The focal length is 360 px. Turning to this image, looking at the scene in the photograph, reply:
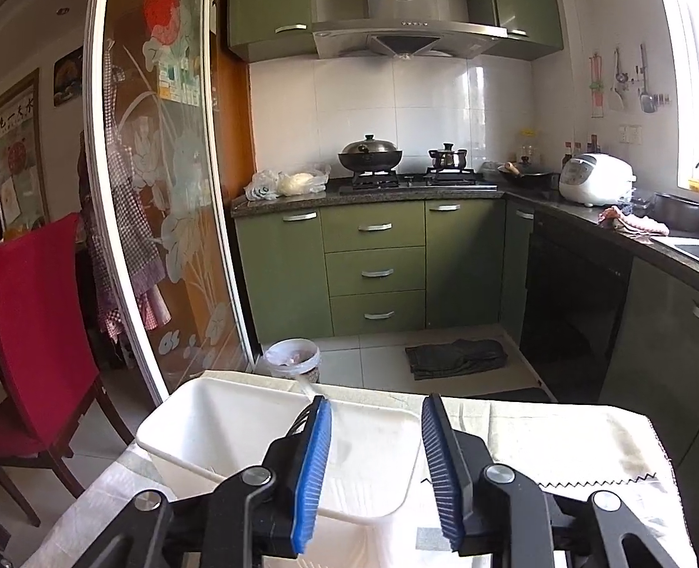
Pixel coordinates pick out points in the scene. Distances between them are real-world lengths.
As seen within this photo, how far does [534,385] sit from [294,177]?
1.51m

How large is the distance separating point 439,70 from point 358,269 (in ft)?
4.30

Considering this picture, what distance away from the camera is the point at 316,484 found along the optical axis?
80mm

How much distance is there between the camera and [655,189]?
1.09 m

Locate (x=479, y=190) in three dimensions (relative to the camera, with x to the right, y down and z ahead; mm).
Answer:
(594, -444, 1568)

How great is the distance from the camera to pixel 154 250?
0.96 m

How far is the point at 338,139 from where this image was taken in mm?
1998

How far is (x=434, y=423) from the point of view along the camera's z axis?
3.76 inches

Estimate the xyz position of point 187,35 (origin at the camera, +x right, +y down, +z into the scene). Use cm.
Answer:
(-64.1, -99.1, 107.1)

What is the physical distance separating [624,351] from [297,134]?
6.296ft

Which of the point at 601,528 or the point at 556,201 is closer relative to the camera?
the point at 601,528

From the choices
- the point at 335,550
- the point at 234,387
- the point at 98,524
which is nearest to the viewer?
the point at 335,550

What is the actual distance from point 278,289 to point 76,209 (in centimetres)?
185.5

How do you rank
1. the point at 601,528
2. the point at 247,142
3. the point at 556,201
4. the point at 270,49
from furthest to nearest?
1. the point at 247,142
2. the point at 270,49
3. the point at 556,201
4. the point at 601,528

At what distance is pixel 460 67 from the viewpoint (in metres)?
1.84

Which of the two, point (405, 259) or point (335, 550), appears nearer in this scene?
point (335, 550)

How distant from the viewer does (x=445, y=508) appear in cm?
7.0

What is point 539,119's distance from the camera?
1861 mm

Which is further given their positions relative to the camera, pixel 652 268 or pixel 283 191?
pixel 283 191

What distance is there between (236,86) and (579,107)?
1.83 metres

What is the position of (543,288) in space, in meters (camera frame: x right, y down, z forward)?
(0.759, 0.005, 1.279)

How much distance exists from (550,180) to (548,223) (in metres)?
0.59

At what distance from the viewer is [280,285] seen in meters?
1.74
